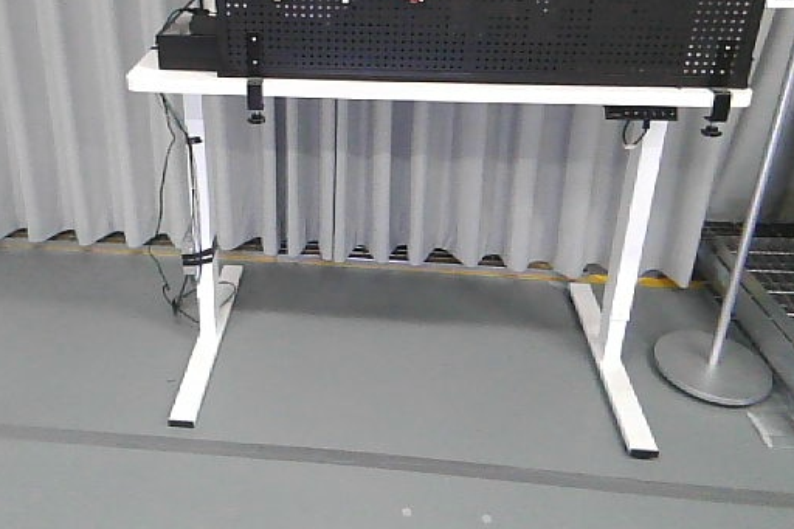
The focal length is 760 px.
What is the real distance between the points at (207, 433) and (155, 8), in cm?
116.5
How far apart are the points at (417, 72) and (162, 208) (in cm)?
124.7
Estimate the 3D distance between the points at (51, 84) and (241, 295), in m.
0.890
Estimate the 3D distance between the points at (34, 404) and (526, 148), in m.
1.473
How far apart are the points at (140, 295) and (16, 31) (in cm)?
86.8
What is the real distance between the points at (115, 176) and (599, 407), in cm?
157.4
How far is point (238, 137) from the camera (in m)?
2.329
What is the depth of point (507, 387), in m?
1.906
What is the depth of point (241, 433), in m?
1.796
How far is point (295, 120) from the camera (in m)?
2.220
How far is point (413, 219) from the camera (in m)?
2.330
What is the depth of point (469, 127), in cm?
218.0
